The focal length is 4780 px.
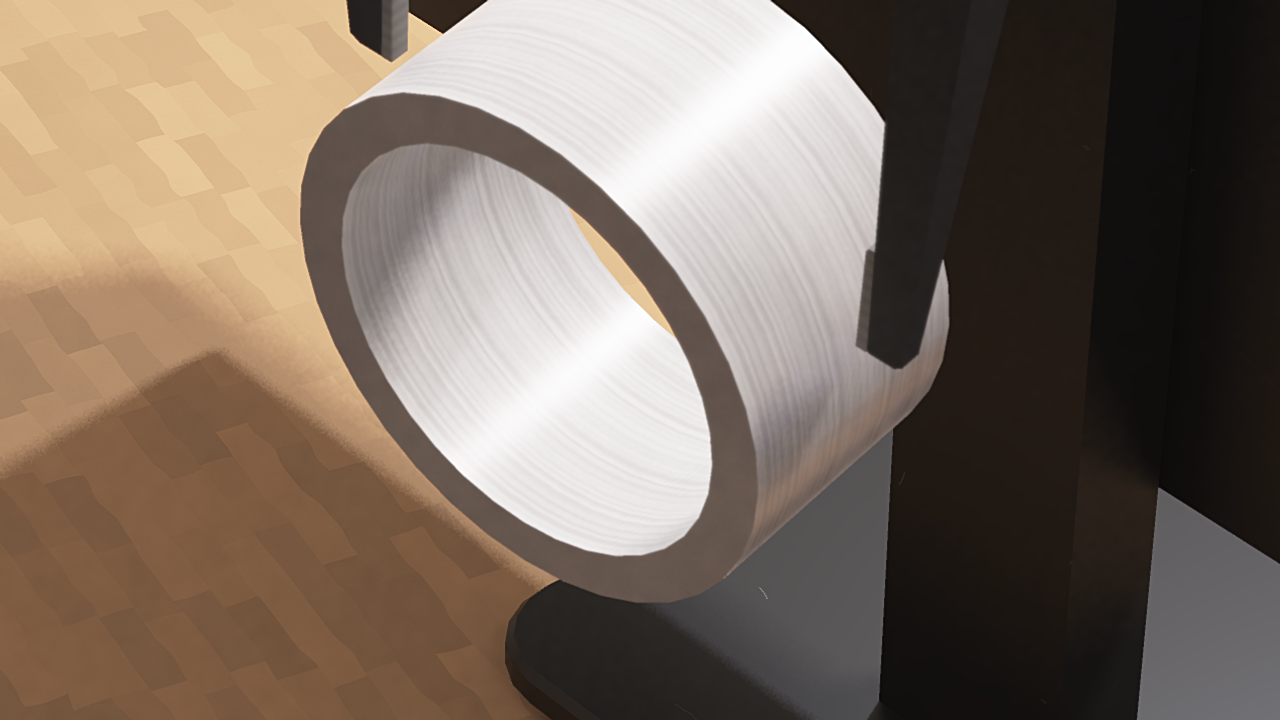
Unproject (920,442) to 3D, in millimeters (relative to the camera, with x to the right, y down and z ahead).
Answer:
(60, 18, 1027)

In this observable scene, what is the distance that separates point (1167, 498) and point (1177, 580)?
0.03 metres

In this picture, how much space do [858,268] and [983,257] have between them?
25.9cm

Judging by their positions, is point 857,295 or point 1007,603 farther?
point 1007,603

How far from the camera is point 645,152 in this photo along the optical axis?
0.71 meters

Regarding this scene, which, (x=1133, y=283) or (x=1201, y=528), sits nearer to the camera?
(x=1133, y=283)

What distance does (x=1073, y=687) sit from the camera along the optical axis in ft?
3.35

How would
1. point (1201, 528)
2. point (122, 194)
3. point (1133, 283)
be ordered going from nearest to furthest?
point (1133, 283) → point (1201, 528) → point (122, 194)

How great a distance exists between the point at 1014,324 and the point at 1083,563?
5.5cm

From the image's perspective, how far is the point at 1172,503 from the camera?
44.82 inches

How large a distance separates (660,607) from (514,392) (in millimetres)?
319

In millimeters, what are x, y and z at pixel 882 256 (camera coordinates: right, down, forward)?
(36, -15, 709)

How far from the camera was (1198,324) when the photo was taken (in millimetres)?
982

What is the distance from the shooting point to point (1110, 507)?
1.00 m

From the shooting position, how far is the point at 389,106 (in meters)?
0.73

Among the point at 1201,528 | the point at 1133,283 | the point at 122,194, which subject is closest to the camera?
the point at 1133,283

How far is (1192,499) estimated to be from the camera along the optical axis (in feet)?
3.30

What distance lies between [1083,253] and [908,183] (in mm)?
271

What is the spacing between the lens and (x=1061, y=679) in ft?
3.34

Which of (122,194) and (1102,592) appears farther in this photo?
(122,194)

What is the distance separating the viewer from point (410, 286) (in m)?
0.78

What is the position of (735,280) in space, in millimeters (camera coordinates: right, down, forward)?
(14, -12, 714)

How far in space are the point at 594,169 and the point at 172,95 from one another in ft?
2.00
